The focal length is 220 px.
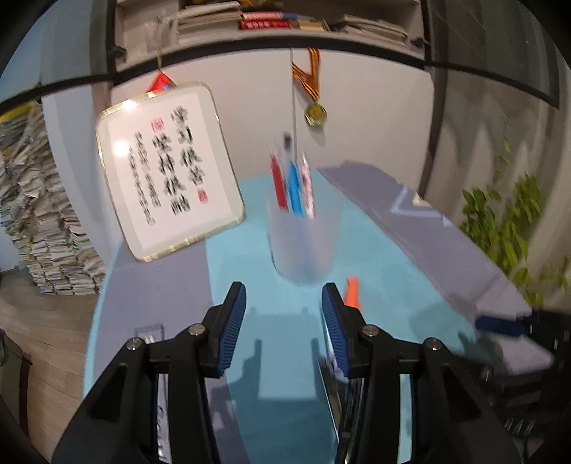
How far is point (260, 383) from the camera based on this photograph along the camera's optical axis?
0.156 m

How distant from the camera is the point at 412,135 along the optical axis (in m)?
0.650

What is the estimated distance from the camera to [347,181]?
0.442m

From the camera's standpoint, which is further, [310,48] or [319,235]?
[310,48]

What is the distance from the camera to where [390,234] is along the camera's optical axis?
0.303 metres

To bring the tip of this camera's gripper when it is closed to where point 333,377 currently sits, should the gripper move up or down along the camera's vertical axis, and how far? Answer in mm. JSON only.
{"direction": "down", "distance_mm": 89}

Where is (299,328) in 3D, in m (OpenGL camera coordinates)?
(0.013, -0.094, -0.201)

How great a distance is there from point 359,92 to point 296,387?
0.702 m

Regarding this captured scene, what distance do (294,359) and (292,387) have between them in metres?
0.028

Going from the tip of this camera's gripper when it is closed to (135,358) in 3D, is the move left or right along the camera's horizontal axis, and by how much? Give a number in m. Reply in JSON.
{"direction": "left", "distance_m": 0.054}

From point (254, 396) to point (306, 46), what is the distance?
723 mm

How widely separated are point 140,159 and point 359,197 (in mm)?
374

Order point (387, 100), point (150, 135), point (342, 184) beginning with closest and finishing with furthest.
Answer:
point (150, 135), point (342, 184), point (387, 100)

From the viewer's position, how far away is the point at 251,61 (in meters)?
0.433

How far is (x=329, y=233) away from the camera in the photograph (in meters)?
0.211

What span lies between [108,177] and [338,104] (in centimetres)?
59.7

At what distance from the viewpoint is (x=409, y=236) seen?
0.973 feet

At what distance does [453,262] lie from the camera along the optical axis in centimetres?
24.7

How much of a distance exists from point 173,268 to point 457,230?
0.457m

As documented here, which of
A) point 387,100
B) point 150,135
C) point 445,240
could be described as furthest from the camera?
point 387,100

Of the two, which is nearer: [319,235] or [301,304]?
[319,235]

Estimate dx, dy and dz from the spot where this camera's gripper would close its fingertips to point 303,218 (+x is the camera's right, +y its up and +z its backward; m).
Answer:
(0.015, 0.047, -0.055)

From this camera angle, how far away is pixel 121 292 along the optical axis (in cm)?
22.8

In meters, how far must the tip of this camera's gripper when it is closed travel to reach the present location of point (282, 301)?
0.105

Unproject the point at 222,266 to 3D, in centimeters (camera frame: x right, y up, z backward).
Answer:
(-8.3, -4.3, -27.0)

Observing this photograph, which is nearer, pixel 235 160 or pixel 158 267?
pixel 158 267

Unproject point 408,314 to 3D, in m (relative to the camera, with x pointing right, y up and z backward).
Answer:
(0.131, -0.088, -0.198)
